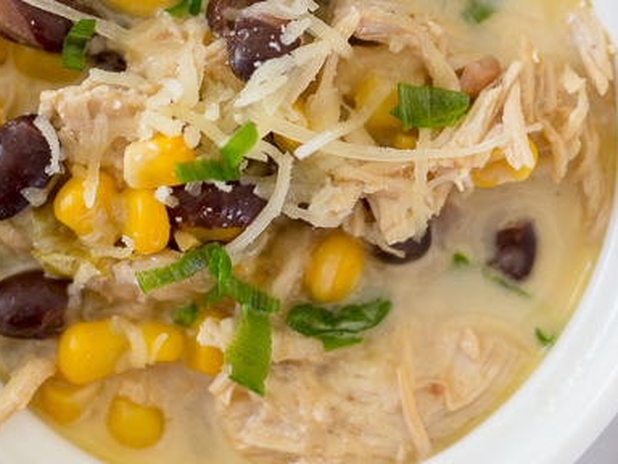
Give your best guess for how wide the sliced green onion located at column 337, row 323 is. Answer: 0.5cm
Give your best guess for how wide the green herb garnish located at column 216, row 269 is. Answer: 0.8cm
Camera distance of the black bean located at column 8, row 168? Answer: 19.7cm
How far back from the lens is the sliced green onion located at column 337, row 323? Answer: 20.9cm
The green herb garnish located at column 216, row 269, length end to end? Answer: 1.8cm
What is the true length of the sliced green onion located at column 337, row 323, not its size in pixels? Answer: 1.4cm
